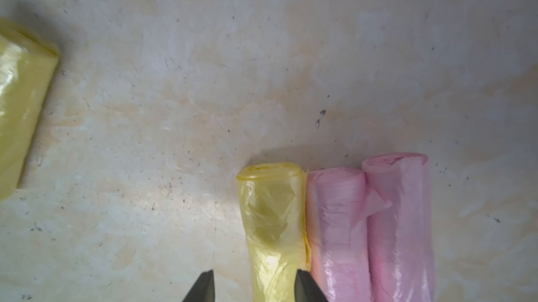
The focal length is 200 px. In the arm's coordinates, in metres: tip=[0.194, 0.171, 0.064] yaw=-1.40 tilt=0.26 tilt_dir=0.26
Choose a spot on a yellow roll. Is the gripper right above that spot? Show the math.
Yellow roll: at (272, 240)
Going straight down, the gripper lands at: (258, 240)
Error right in the image: about 0.008 m
Error up in the image: about 0.000 m
Image right, in the arm's axes = (cos(yaw), sin(yaw)) = (cos(-1.40), sin(-1.40)) = (0.170, -0.985)
Image up, in the arm's axes = (-sin(yaw), cos(yaw)) = (0.985, 0.170)
Move = error right * image right + error up * image up = 0.008 * (0.170, -0.985) + 0.000 * (0.985, 0.170) = (0.001, -0.008) m
Target = tip + move = (0.194, 0.171) + (0.001, -0.008) = (0.195, 0.163) m
Distance to move = sqrt(0.001^2 + (-0.008)^2) = 0.008 m
Lined up (within 0.02 m)? 0.008 < 0.02, so yes
